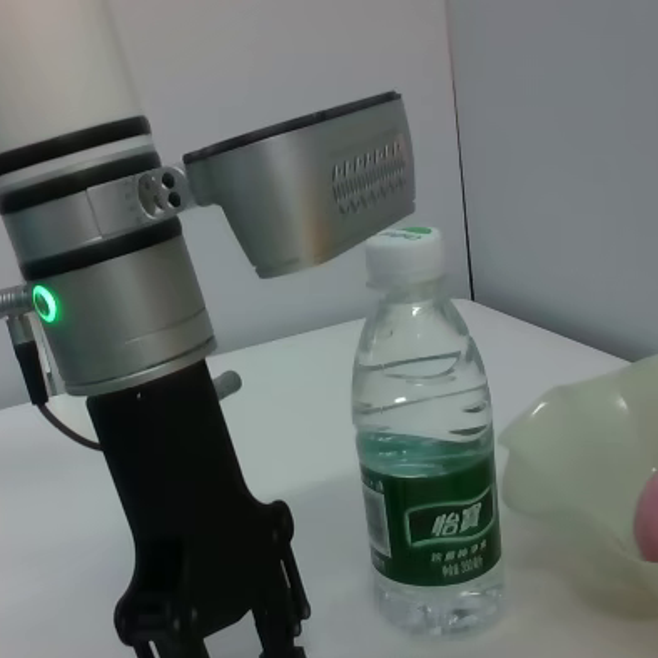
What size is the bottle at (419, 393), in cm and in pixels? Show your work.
Actual size ≈ 18.1 cm
Opposite edges: (403, 230), (444, 635)
Size in pixels = √((444 - 403)² + (635 - 230)²) = 407 px
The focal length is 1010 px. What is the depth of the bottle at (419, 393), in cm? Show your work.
Distance from the camera = focal length · actual size / size in pixels = 1010 · 18.1 / 407 = 44.9 cm
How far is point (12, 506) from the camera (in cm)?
65.1
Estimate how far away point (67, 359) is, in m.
0.339
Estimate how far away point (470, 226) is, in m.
0.951
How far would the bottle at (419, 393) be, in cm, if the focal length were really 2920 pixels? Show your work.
Distance from the camera = focal length · actual size / size in pixels = 2920 · 18.1 / 407 = 129.9 cm
